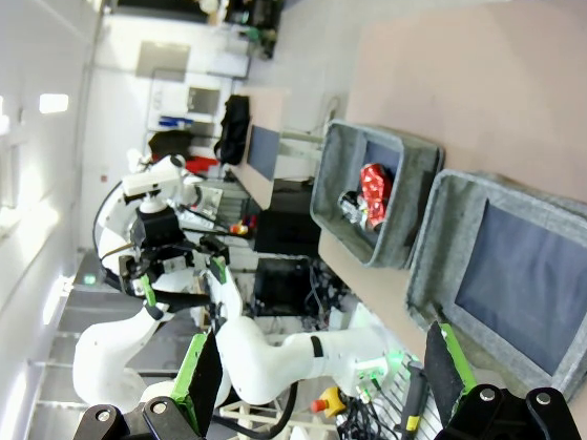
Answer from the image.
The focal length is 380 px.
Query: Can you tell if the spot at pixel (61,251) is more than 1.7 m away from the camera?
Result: yes
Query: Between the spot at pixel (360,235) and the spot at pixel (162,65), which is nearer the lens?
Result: the spot at pixel (360,235)
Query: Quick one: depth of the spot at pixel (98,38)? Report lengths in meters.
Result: approx. 4.73 m
